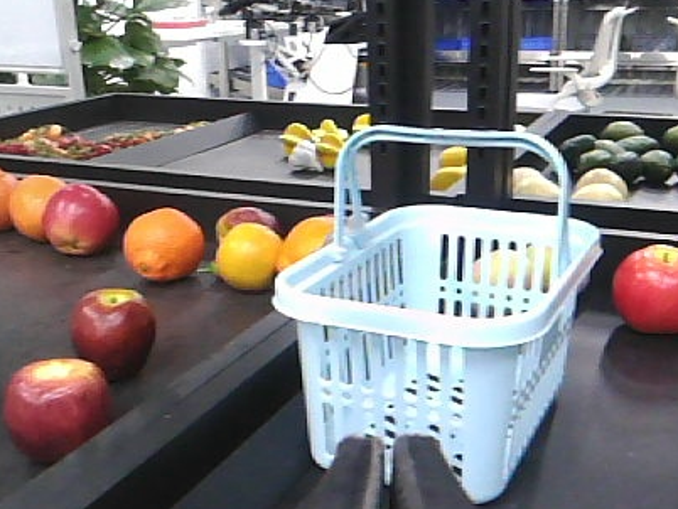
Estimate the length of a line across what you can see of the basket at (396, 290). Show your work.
Physical span ≈ 23.4 cm
Edges: (299, 262), (568, 341)
Span in pixels = √((568 − 299)² + (341 − 262)²) = 280 px
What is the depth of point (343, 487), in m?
0.10
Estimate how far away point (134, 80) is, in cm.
306.0
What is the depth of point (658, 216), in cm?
105.5
